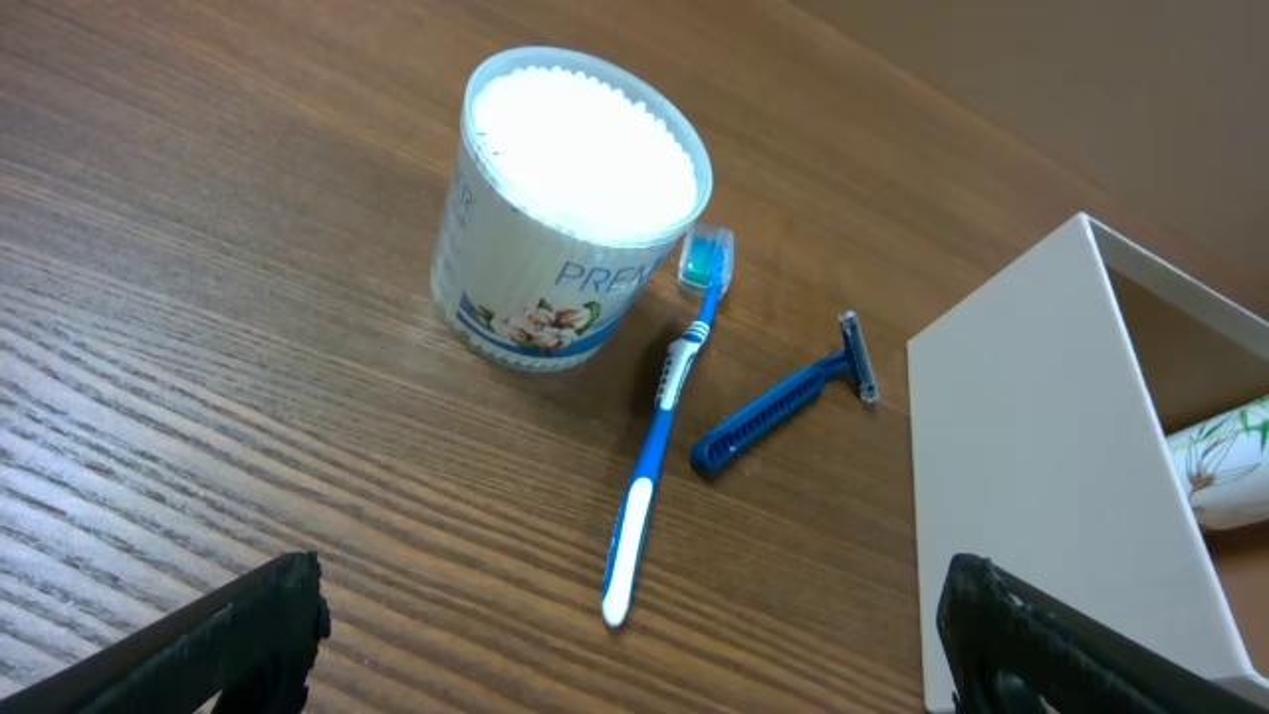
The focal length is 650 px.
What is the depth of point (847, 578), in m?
0.247
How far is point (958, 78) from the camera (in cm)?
55.5
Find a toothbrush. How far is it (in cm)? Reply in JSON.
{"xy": [706, 248], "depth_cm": 30.5}
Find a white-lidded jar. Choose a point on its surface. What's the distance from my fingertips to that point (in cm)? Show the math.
Where the fingertips would meet: at (630, 586), depth ≈ 9.5 cm
White-lidded jar: at (544, 268), depth ≈ 19.2 cm
Ahead = object depth - fingertip depth = 19.2 - 9.5 = 9.7 cm
Right of the fingertips ≈ -2.7 cm
Down from the fingertips ≈ -6.0 cm
Straight-line distance = √(ahead² + right² + down²) = √(9.7² + (-2.7)² + (-6.0)²) = 11.7 cm
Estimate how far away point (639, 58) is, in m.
0.391
